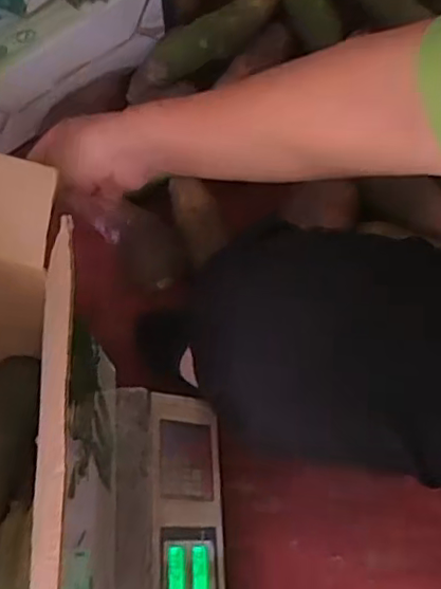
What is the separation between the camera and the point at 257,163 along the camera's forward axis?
1.276 ft

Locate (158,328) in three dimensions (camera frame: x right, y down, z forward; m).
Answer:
(-0.070, 0.034, 0.689)

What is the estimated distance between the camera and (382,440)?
0.429 metres

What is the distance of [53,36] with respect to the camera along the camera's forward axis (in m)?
0.828

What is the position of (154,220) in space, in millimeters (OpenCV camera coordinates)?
(-75, -86, 693)

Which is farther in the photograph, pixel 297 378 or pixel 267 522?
pixel 267 522

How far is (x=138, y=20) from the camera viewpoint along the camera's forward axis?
0.868m

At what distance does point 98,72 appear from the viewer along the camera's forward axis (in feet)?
2.933

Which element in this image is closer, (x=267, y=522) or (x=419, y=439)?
(x=419, y=439)

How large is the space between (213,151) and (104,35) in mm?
573

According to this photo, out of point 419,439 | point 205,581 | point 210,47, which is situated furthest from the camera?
point 210,47

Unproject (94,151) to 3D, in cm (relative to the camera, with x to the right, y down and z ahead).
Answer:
(-9.1, -10.3, 43.3)

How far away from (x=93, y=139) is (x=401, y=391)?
0.882 ft

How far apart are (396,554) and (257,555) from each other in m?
0.148

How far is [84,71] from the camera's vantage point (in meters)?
0.875

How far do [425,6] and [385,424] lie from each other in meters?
0.672

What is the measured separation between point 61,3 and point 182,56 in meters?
0.203

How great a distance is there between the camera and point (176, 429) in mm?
697

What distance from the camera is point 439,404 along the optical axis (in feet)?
1.361

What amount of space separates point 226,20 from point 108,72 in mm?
202

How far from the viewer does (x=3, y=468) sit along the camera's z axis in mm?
559

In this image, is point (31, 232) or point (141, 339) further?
point (141, 339)

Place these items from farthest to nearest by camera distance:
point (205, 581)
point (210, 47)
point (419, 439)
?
1. point (210, 47)
2. point (205, 581)
3. point (419, 439)
